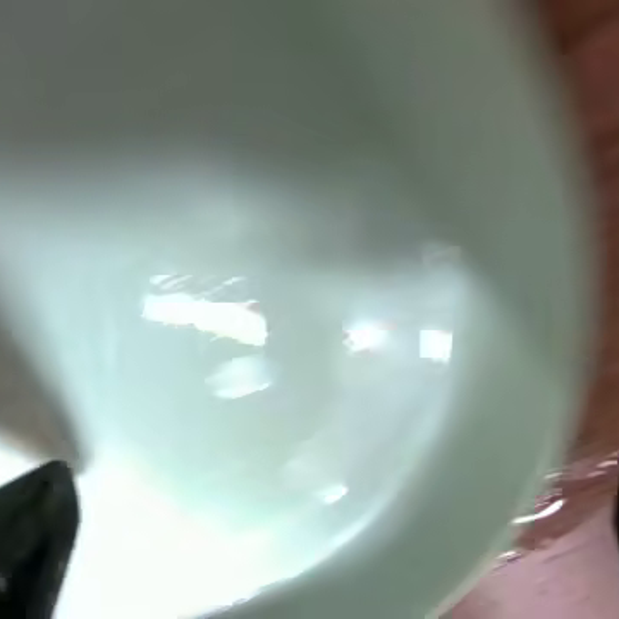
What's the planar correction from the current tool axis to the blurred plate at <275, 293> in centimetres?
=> 1.1 to the left and 3.3 up
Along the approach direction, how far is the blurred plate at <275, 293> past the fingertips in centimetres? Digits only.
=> 1.7
